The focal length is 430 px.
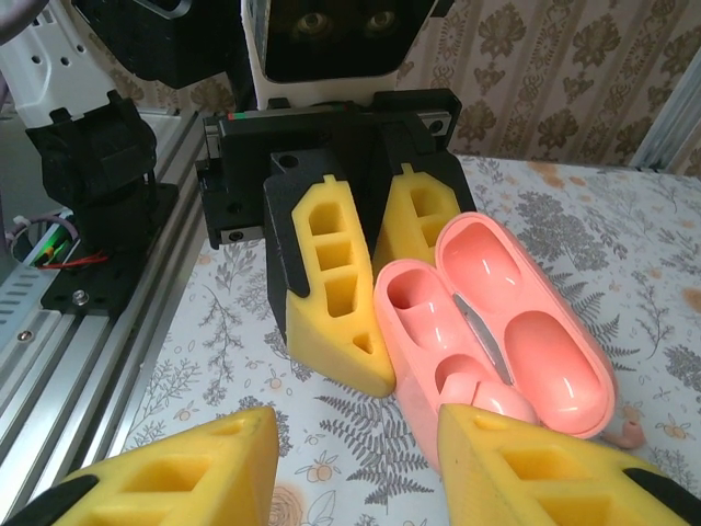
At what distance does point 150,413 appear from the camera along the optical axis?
0.323 m

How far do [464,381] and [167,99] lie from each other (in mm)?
711

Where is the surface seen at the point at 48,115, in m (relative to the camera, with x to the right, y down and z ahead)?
(-0.229, -0.110, 0.317)

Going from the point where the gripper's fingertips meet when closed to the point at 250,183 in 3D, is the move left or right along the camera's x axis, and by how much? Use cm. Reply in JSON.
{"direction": "left", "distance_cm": 3.8}

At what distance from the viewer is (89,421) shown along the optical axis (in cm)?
31.9

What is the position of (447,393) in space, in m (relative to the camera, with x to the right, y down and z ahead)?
(0.022, 0.031, 0.100)

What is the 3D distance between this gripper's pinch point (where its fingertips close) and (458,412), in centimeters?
2.2

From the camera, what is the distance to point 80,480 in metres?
0.063

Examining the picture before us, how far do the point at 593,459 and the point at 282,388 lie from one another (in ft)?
1.003

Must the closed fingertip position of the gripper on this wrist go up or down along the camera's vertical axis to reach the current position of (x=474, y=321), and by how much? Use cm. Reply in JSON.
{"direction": "up", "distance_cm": 2.1}

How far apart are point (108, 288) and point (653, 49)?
789mm

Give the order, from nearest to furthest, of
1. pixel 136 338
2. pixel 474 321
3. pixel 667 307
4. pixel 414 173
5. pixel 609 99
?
pixel 474 321 < pixel 414 173 < pixel 136 338 < pixel 667 307 < pixel 609 99

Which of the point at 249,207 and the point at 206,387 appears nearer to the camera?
the point at 249,207

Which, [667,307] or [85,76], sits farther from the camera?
[667,307]

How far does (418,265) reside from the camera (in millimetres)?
121

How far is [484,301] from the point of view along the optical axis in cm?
11.0

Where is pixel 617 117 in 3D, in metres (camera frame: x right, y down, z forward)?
(0.436, -0.240, 0.701)

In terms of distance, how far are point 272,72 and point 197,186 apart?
43.7cm

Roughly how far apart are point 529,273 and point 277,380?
28.7 centimetres

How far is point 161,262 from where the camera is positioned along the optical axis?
44.1 centimetres

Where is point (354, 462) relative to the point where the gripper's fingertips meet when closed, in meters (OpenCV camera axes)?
(-0.001, 0.110, 0.216)

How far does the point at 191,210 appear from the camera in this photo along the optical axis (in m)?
0.505

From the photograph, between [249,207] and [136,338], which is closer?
[249,207]

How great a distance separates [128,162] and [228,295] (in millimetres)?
146

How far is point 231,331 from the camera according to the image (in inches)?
15.11

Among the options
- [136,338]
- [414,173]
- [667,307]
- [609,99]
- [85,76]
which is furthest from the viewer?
[609,99]

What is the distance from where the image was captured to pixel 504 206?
562 millimetres
